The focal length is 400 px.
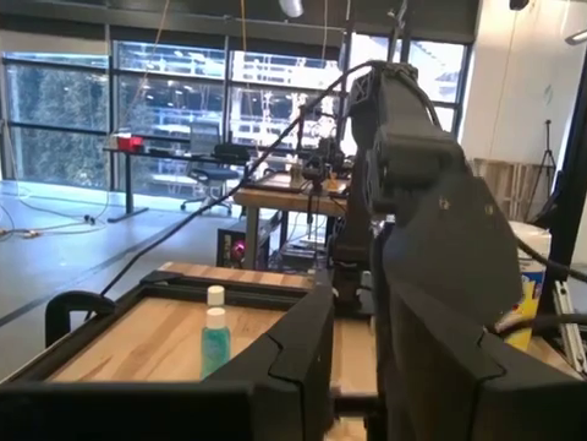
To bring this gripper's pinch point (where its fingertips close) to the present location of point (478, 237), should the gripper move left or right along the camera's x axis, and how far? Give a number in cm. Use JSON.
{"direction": "right", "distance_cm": 7.4}

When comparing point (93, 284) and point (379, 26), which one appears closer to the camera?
point (93, 284)

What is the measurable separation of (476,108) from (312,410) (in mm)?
5032

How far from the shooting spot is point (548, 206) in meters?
0.633

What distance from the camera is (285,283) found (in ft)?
2.730

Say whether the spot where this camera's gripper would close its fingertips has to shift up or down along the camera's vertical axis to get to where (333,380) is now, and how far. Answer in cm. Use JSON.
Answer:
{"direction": "down", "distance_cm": 19.3}

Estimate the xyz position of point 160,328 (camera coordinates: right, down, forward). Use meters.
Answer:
(-0.206, 0.170, 0.636)

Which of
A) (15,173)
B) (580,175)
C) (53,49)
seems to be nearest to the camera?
(580,175)

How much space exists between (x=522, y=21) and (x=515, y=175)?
5.589 ft

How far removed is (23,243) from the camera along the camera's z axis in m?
3.657

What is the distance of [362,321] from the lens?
694mm

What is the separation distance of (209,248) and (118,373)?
11.088 feet

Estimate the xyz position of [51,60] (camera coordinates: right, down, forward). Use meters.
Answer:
(-2.833, -1.882, 4.921)

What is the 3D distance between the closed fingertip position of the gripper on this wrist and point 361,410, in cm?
19.6

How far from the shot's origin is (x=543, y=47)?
13.560ft

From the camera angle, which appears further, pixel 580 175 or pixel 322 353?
pixel 580 175

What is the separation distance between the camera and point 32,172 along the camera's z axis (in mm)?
5256

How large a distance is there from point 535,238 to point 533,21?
15.775ft

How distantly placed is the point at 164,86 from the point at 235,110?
88.9cm

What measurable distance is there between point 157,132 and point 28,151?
5.530 ft

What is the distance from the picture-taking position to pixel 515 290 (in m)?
0.187

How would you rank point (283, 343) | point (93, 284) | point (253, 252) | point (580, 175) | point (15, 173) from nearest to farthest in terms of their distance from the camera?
1. point (283, 343)
2. point (580, 175)
3. point (253, 252)
4. point (93, 284)
5. point (15, 173)

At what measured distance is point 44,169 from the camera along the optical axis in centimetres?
522.6

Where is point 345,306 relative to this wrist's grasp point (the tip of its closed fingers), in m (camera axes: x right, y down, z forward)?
(0.074, 0.135, 0.597)

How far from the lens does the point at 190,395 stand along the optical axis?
1.40 inches

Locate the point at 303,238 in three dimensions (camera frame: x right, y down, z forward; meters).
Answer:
(0.097, 0.153, 3.407)

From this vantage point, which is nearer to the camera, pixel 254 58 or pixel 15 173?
pixel 254 58
